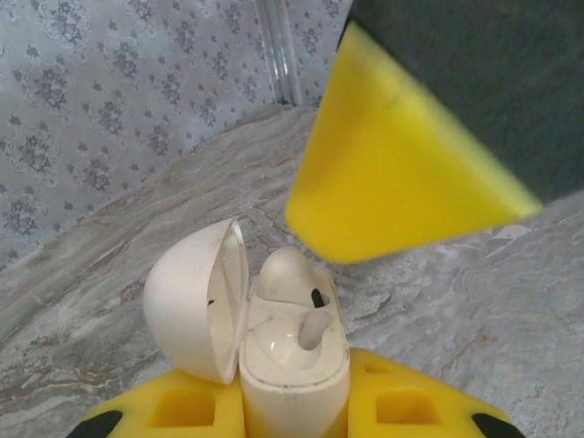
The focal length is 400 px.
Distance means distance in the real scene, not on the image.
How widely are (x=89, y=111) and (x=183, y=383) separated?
579 millimetres

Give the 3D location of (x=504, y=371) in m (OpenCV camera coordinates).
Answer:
(0.148, 0.106, 0.271)

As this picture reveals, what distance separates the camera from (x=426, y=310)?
324 millimetres

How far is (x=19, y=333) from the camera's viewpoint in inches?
15.24

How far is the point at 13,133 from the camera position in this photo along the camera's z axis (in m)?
0.486

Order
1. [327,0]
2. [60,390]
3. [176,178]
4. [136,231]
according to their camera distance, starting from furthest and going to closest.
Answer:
[327,0] → [176,178] → [136,231] → [60,390]

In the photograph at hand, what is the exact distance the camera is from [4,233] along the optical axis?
50.1 centimetres

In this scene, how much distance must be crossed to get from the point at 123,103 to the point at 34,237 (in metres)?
0.228

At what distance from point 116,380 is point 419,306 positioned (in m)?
0.260

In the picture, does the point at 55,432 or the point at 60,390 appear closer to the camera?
the point at 55,432

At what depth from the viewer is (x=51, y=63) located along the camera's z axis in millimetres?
503

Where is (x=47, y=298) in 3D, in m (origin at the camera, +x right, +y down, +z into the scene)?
(-0.266, 0.087, 0.423)

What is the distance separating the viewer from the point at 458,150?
0.052 metres

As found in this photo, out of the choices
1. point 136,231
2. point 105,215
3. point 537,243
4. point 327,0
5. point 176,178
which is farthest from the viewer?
point 327,0

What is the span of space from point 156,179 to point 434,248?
0.428 m

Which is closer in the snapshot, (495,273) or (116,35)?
(495,273)

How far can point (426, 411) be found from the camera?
6.6 cm

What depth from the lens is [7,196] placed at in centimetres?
49.5

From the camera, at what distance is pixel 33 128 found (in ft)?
1.646

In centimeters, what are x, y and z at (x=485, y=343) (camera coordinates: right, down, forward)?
(14.5, 9.3, 29.1)

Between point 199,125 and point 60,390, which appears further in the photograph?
point 199,125

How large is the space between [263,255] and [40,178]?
1.102 feet

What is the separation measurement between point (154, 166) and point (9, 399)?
40.5 cm
